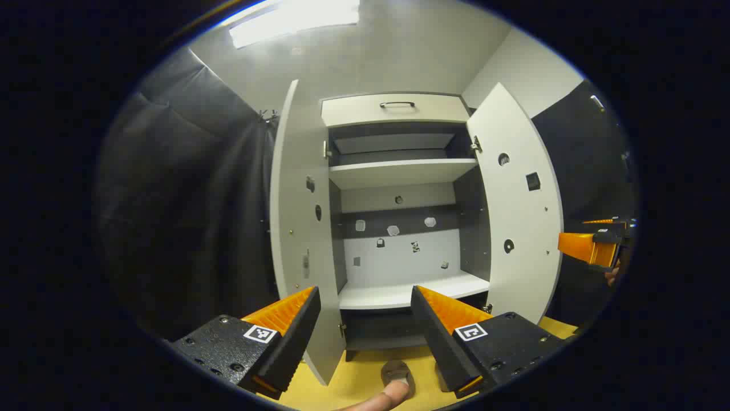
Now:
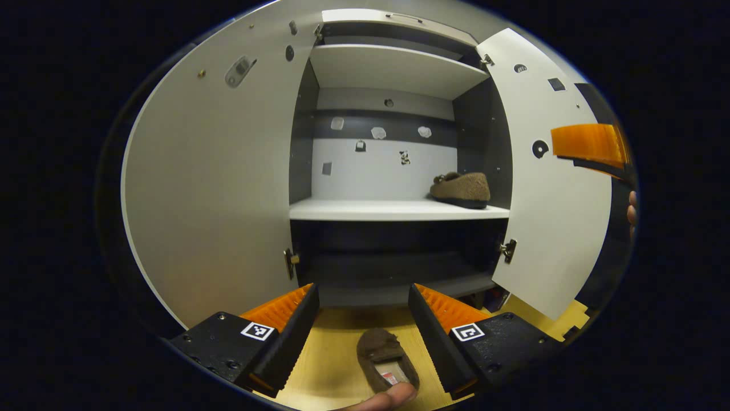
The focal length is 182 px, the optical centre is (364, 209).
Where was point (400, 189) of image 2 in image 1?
[414, 269]
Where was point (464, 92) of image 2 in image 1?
[461, 175]
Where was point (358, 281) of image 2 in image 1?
[384, 339]
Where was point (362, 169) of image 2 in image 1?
[383, 260]
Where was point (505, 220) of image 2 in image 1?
[486, 292]
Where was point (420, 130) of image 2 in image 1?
[426, 221]
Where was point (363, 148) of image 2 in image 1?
[382, 244]
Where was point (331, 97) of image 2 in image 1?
[352, 200]
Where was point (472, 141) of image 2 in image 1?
[468, 225]
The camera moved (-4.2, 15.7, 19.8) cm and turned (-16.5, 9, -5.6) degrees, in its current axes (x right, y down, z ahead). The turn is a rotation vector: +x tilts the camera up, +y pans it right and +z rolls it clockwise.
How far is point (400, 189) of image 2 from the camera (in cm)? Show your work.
In image 1: (414, 269)
Lens distortion: too large to triangulate
Depth by eye ≈ 57.1 cm
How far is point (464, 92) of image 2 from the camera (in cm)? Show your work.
In image 1: (461, 175)
Lens distortion: too large to triangulate
Depth by eye ≈ 42.6 cm
